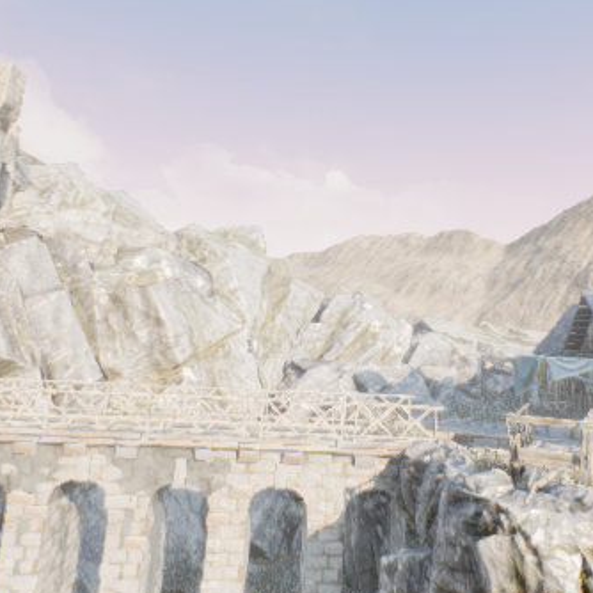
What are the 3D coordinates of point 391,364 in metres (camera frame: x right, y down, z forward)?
(6.61, 4.45, 39.66)

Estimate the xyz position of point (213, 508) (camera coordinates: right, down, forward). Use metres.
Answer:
(-2.45, 6.31, 18.54)

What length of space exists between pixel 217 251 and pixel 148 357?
10093mm

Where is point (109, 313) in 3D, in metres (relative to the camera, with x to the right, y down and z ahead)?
(-11.08, 0.78, 34.93)

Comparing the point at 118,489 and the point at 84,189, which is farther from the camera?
the point at 84,189

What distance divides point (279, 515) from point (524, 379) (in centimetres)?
1409

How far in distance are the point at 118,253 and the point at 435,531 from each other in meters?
28.6

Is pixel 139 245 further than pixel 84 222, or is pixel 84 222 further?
pixel 139 245

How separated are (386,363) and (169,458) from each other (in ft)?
77.1

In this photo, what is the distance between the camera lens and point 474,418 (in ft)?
91.8

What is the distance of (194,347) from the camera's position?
3609 cm

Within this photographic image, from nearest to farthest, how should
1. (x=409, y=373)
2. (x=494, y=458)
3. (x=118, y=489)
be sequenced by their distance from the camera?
(x=494, y=458), (x=118, y=489), (x=409, y=373)

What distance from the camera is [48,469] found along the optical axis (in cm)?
1857

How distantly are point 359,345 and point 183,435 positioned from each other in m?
22.7

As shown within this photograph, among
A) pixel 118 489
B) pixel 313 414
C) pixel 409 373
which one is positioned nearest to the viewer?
pixel 118 489

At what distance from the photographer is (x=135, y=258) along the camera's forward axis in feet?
121

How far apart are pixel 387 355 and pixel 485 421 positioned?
1341cm

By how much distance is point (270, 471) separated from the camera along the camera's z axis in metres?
18.6

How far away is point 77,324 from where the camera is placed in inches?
1269

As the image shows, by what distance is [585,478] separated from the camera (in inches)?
594

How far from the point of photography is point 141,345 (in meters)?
34.7

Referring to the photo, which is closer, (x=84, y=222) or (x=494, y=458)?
(x=494, y=458)

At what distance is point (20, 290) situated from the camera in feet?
98.7
